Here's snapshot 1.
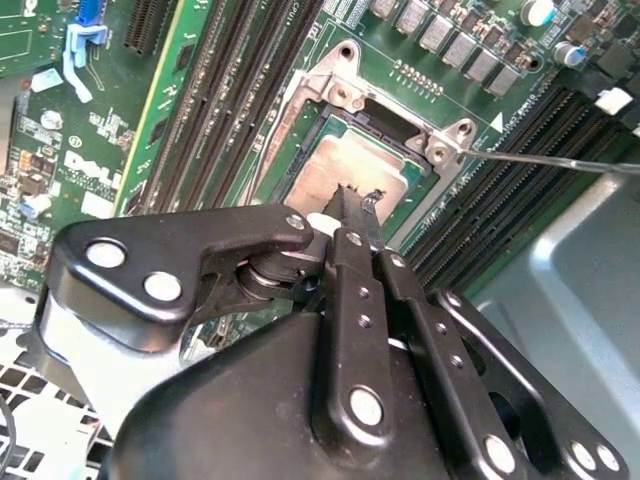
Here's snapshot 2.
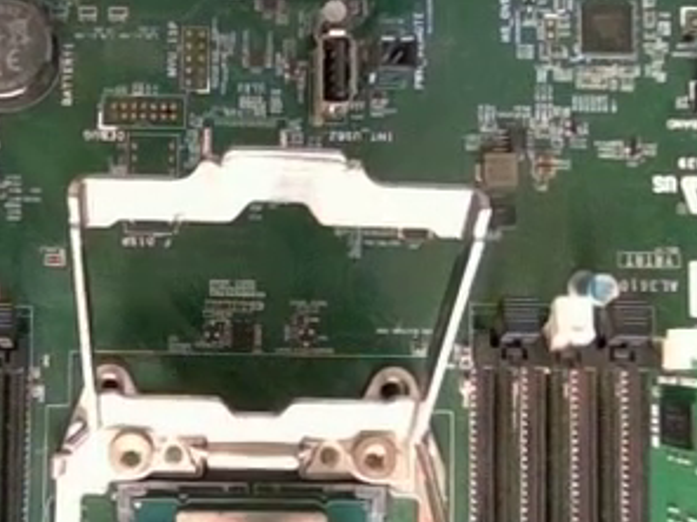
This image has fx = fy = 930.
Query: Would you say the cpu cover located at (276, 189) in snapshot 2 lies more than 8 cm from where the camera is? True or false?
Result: True.
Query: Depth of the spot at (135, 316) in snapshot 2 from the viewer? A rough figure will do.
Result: ~18 cm.
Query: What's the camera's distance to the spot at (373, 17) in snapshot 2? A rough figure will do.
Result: ~19 cm.
